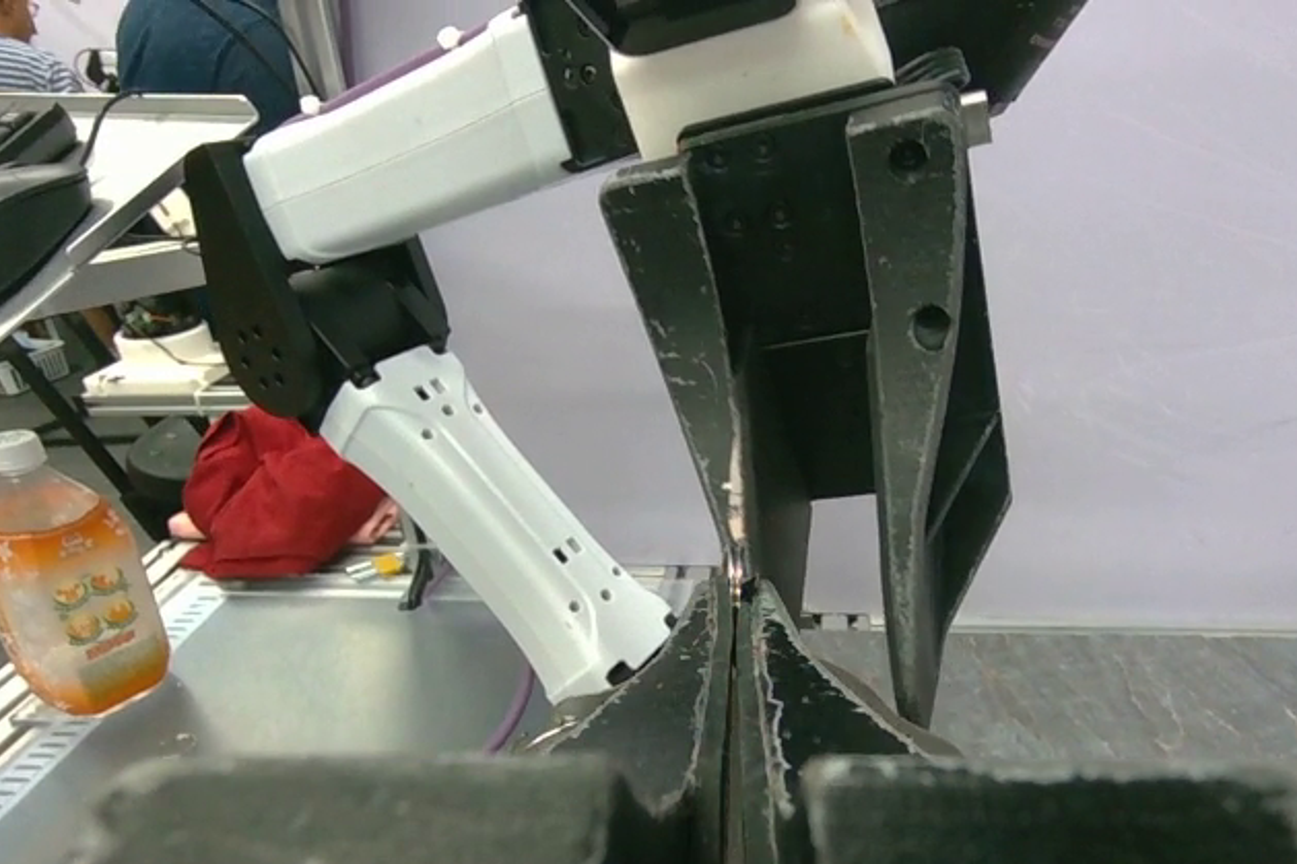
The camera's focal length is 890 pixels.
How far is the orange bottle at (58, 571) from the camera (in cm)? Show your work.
Physical size: about 19.6 cm
Edges: (0, 434), (115, 703)
Apparent size = sqrt((115 - 0)^2 + (703 - 434)^2) = 293 px
Distance from the camera = focal length * physical size / apparent size = 890 * 19.6 / 293 = 59.5 cm
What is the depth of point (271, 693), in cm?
65.1
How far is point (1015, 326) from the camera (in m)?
0.669
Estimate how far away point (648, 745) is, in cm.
8.1
